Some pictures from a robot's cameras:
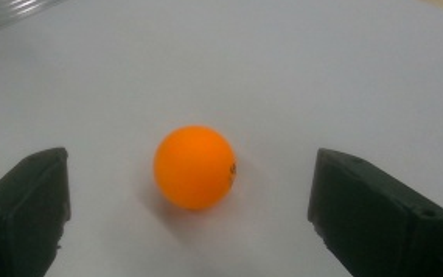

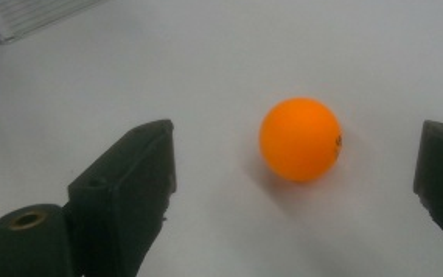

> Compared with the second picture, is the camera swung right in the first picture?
Yes.
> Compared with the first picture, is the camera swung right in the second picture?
No.
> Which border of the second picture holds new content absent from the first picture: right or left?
Left.
